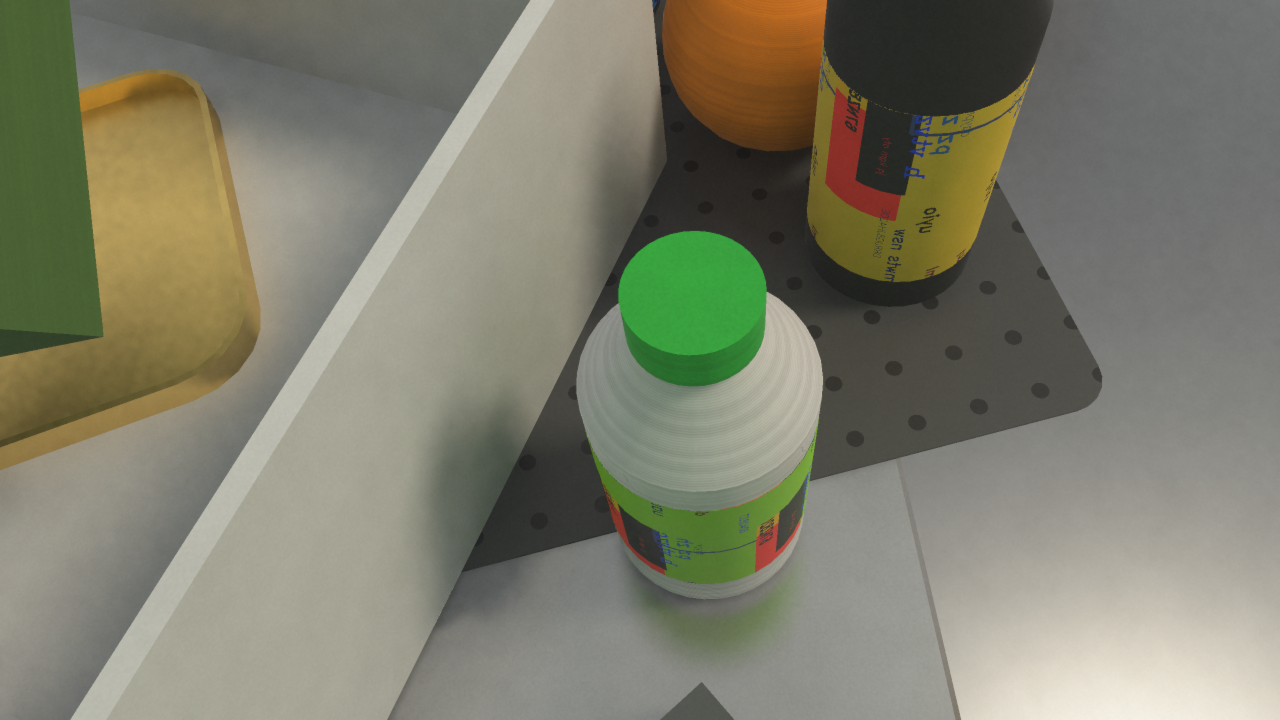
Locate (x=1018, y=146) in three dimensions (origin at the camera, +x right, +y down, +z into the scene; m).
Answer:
(0.551, -0.311, 1.463)

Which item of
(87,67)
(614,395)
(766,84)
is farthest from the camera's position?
(87,67)

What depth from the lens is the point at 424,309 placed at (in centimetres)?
23.2

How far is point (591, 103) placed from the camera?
0.948 ft

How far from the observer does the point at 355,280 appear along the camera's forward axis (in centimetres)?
21.0

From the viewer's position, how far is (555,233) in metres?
0.293

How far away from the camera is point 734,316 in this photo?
0.653 feet

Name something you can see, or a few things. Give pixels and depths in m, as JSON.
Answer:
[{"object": "bottle", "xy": [702, 416], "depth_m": 0.212}]

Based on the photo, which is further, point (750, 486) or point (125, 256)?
point (125, 256)

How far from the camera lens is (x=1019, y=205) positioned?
4.631ft

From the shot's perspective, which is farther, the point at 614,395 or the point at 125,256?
the point at 125,256

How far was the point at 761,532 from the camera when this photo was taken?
0.253m

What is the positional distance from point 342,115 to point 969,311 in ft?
0.816

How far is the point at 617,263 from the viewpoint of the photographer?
353mm

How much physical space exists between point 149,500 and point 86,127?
17.2cm

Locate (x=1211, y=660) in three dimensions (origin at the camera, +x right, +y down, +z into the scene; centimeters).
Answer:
(62.2, 32.7, 109.4)

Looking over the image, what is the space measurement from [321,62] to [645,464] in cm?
26.0

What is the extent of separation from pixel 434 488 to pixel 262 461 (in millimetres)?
79
